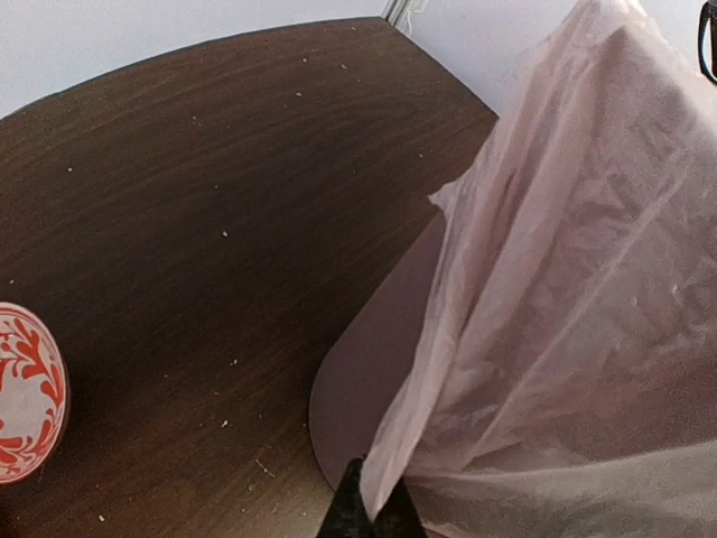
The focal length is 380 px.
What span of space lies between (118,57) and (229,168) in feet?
0.772

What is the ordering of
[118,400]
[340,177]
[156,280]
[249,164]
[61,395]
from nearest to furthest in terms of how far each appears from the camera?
[61,395] → [118,400] → [156,280] → [249,164] → [340,177]

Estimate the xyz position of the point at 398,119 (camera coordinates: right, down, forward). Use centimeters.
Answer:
(4.1, -21.7, 47.4)

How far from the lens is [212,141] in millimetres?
347

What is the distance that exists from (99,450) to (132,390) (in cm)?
5.2

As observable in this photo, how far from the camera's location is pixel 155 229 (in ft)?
0.943

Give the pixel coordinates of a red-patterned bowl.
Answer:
(28, 392)

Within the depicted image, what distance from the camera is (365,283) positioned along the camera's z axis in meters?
0.344

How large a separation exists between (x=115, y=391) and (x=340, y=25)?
63.0 centimetres

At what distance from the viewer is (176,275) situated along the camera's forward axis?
0.279m

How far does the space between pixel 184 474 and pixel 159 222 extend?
0.206 metres

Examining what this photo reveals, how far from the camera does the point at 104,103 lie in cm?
31.6

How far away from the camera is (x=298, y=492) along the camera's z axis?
0.244m

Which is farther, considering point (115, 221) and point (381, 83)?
point (381, 83)

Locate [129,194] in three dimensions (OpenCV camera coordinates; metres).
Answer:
(-0.217, -0.078, 0.289)

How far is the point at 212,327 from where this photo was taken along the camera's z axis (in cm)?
27.4

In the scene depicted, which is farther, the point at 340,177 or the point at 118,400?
the point at 340,177

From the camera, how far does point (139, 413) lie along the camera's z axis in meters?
0.226
